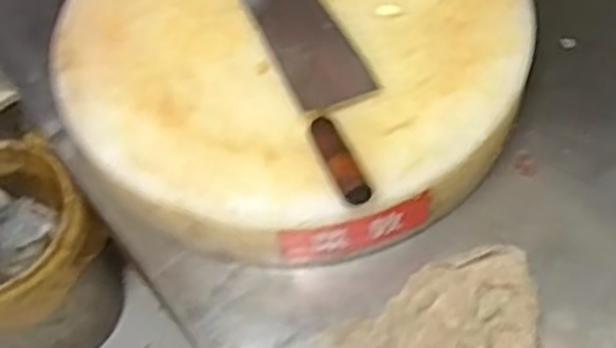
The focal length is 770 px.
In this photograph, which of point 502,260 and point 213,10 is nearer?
point 502,260

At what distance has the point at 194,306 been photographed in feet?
2.361

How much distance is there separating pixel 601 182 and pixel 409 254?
0.204m

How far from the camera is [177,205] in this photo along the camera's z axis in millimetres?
666

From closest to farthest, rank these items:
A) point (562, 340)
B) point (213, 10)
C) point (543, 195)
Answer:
point (562, 340), point (543, 195), point (213, 10)

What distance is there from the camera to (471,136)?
67.8 centimetres

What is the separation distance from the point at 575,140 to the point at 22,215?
107.2 centimetres

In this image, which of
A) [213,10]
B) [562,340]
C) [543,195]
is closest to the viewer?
[562,340]

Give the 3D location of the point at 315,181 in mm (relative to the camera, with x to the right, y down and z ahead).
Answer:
(7, 7, 651)

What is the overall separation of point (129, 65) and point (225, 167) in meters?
0.164

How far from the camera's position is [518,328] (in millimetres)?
617

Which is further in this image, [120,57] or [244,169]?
[120,57]

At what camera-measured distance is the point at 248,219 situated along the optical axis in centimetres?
66.1

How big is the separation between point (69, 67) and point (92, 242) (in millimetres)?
658

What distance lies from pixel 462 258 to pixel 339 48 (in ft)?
0.762

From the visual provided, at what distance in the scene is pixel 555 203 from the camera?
724mm

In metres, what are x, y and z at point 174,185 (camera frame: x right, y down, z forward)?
(-0.114, 0.011, 0.670)

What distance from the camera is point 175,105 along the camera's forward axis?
2.431 ft

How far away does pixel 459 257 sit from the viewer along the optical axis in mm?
691

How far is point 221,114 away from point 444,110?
0.677 feet

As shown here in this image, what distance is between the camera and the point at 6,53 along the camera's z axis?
911mm

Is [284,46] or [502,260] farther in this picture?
[284,46]

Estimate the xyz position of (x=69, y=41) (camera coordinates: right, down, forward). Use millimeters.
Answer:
(-237, -132, 795)
